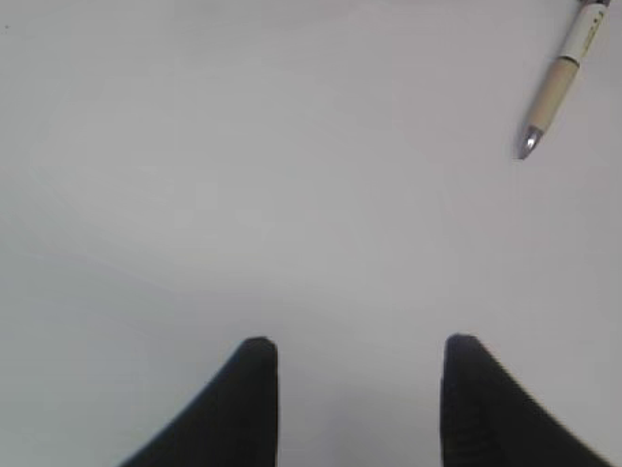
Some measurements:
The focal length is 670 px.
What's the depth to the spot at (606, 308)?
around 0.325m

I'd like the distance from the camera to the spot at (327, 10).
around 0.323m

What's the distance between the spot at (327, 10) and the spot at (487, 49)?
around 0.083m

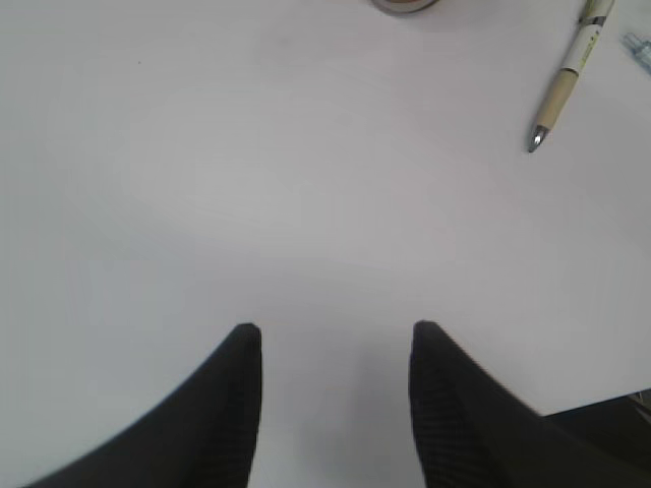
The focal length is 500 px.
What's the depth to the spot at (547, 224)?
around 0.309m

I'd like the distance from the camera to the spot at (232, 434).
around 0.092m

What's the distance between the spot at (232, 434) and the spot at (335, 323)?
around 0.212m

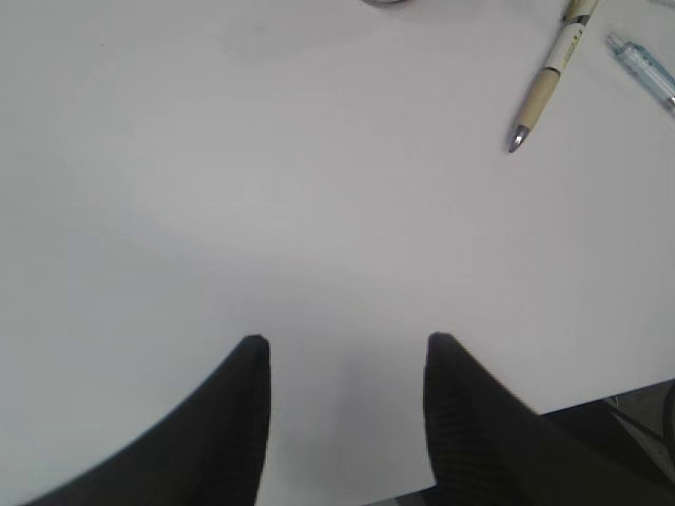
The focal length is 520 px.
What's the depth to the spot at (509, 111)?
around 0.316m

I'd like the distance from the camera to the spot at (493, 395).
around 0.090m

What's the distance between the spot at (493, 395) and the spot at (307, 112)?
around 0.241m

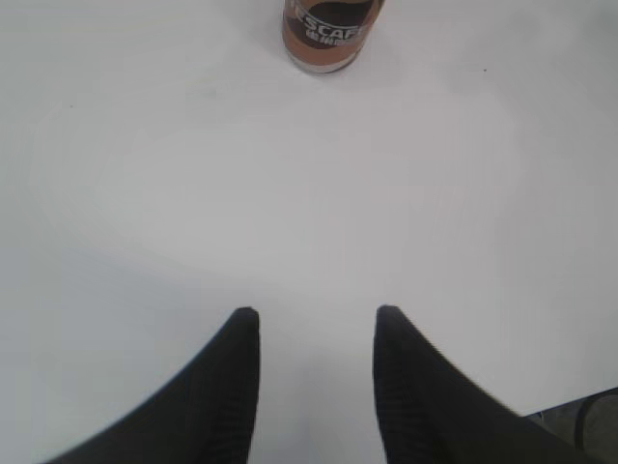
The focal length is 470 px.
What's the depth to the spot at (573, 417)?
around 0.337m

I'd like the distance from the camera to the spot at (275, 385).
around 0.305m

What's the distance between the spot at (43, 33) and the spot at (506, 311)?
around 0.364m

